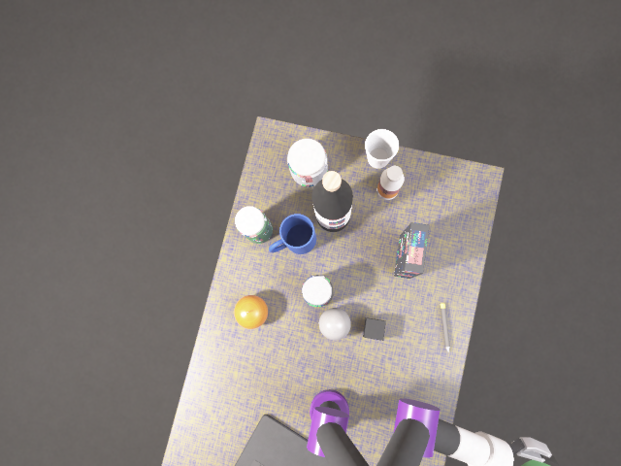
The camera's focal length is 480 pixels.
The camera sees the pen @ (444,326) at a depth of 101 centimetres.
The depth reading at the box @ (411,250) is 88 centimetres.
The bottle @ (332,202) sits 84 centimetres from the camera.
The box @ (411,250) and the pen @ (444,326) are 23 centimetres apart.
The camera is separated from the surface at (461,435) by 74 centimetres.
